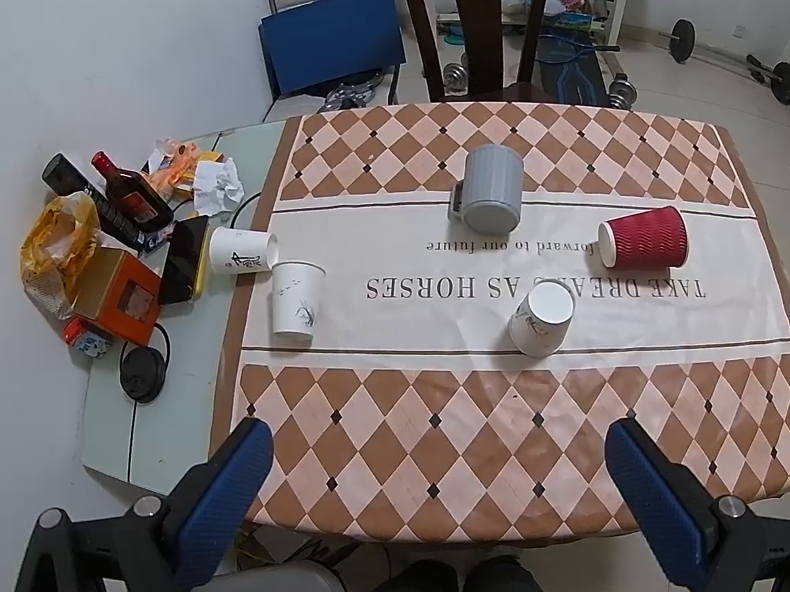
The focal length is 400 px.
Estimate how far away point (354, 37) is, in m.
1.081
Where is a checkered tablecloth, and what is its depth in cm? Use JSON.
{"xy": [499, 447], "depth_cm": 43.9}
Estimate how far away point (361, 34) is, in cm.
107.7
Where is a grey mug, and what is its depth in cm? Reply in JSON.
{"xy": [488, 189], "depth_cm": 48.9}
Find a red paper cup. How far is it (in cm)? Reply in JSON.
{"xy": [644, 248], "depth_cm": 46.3}
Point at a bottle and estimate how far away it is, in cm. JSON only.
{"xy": [130, 192], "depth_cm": 51.5}
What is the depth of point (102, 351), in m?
0.513
